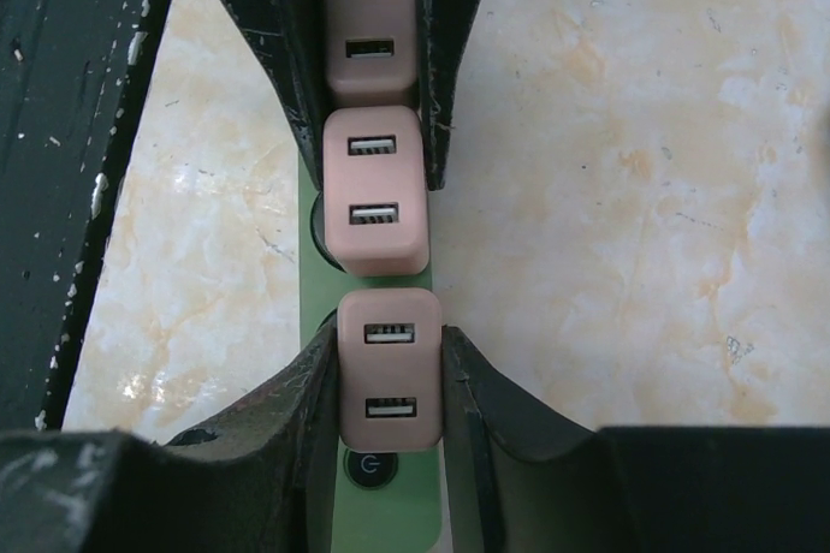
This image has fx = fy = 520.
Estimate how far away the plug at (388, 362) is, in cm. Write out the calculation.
Real span ≈ 3.9 cm
Opposite edges: (388, 289), (390, 451)
Apparent span = √((390 - 388)² + (451 - 289)²) = 162 px
Depth = focal length · real span / apparent span = 520 · 3.9 / 162 = 12.5 cm
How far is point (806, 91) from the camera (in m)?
0.222
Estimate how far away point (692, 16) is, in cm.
22.3
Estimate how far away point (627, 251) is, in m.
0.218
